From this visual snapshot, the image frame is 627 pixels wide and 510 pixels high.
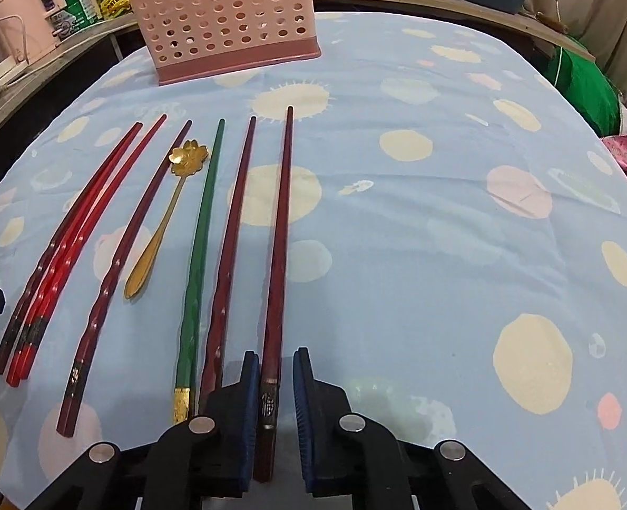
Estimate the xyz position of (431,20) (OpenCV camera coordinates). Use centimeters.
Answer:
(21.6, -41.0, 43.4)

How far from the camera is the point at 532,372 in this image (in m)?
0.114

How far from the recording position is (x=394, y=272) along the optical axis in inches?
5.81

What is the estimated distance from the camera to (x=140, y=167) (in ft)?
0.700

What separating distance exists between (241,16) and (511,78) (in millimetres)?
300

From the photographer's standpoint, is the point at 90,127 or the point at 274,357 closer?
the point at 274,357

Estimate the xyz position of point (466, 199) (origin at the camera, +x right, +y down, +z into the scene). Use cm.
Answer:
(8.8, -3.3, 17.1)

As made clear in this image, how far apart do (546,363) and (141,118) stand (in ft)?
1.159

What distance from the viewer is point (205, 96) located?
26.8 centimetres

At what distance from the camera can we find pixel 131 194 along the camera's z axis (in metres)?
0.196

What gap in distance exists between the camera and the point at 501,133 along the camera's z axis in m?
0.210

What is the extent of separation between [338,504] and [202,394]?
69 millimetres

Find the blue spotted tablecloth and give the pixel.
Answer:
(434,244)

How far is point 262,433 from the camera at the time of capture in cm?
10.8

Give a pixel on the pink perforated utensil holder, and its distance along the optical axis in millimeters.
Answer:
(223, 15), 253 millimeters

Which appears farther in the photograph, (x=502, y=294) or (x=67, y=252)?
(x=67, y=252)

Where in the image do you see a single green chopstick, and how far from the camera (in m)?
(199,255), 0.156 m

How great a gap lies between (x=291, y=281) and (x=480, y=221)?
10.7 cm

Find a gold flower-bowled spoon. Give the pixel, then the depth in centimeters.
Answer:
(165,223), 17.6 centimeters

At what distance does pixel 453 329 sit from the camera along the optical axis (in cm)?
13.0

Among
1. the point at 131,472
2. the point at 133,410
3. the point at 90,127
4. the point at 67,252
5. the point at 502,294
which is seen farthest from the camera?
the point at 90,127
